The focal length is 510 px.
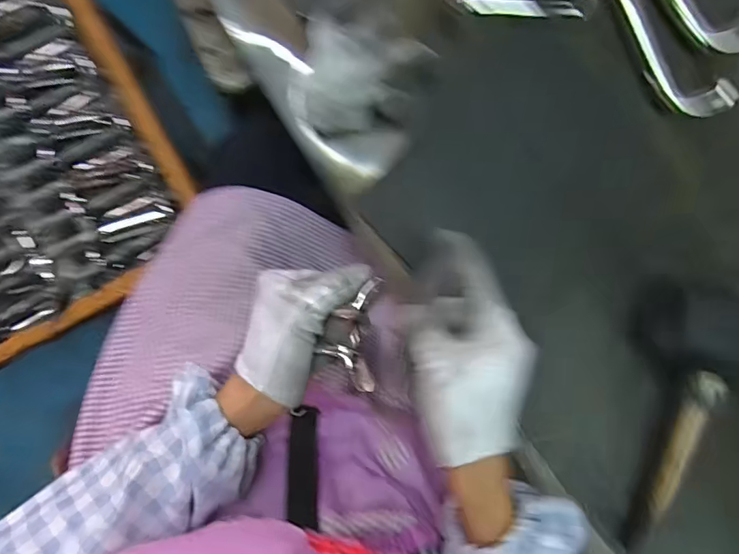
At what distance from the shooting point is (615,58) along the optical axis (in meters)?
0.416

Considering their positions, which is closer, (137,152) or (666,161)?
(666,161)

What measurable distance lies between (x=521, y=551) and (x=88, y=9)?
72.6 cm

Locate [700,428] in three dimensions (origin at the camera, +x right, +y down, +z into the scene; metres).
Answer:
(0.268, 0.124, 0.415)

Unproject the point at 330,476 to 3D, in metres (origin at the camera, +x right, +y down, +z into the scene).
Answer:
(-0.030, 0.151, 0.374)

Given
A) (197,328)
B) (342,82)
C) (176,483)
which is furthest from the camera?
(197,328)

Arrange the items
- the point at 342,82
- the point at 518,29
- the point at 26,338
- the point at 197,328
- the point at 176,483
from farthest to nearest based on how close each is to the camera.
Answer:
the point at 26,338 → the point at 197,328 → the point at 518,29 → the point at 342,82 → the point at 176,483

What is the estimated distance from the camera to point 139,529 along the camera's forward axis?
0.308 m

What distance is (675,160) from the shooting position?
0.422 metres

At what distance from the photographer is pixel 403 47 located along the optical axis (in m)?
0.356

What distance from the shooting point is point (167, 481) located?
30.8cm

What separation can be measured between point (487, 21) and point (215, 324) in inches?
13.37

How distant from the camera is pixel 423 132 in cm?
42.3

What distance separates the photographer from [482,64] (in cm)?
41.3

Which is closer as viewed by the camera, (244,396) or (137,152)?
(244,396)

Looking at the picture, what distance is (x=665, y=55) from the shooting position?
1.355 ft

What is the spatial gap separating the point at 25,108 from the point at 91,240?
0.177 m

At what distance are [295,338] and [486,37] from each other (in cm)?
28.0

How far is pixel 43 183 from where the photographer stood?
62.2 centimetres

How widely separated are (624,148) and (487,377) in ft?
0.822

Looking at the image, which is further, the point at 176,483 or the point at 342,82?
the point at 342,82

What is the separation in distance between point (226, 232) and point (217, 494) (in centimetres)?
27.1

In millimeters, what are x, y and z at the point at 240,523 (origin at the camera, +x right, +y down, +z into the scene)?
(-75, 144, 286)
